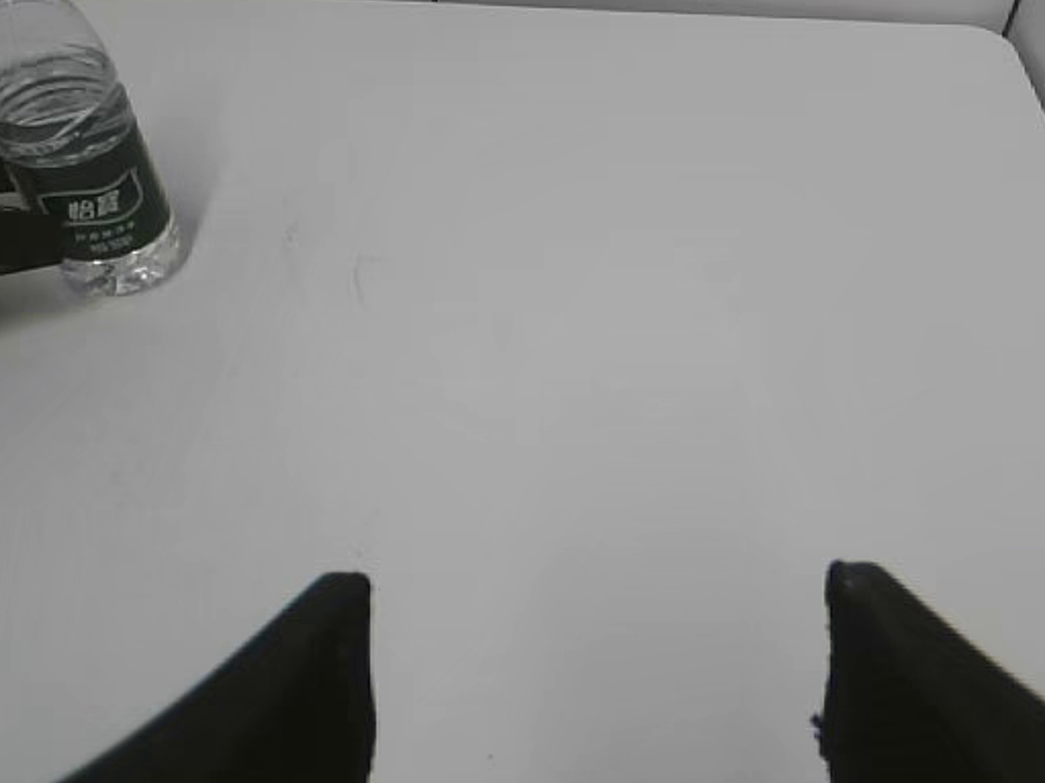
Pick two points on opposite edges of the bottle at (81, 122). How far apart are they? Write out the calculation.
Actual size ≈ 5.7 cm
Edges: (3, 162), (130, 99)
Size in pixels = √((130 - 3)² + (162 - 99)²) = 142 px
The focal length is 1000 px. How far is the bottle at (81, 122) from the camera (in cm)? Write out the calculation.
Distance from the camera = focal length · actual size / size in pixels = 1000 · 5.7 / 142 = 40.1 cm
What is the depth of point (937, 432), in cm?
46.4
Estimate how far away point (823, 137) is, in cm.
60.8
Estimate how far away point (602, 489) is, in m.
0.435
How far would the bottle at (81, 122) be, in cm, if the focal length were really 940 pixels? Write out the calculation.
Distance from the camera = focal length · actual size / size in pixels = 940 · 5.7 / 142 = 37.7 cm
